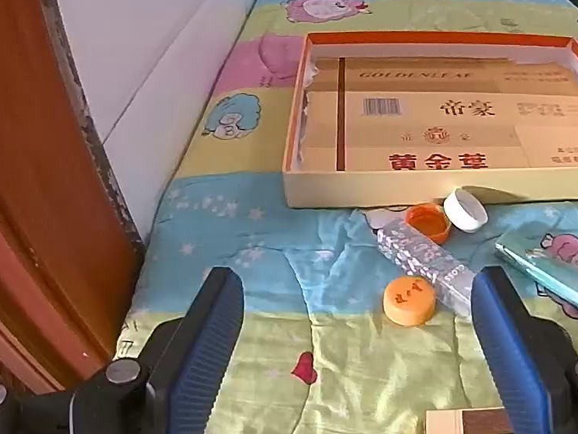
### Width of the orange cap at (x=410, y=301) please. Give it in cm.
3.0 centimetres

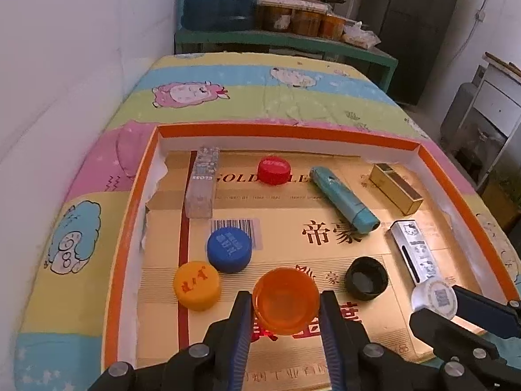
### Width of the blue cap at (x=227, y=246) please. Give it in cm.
2.9 centimetres

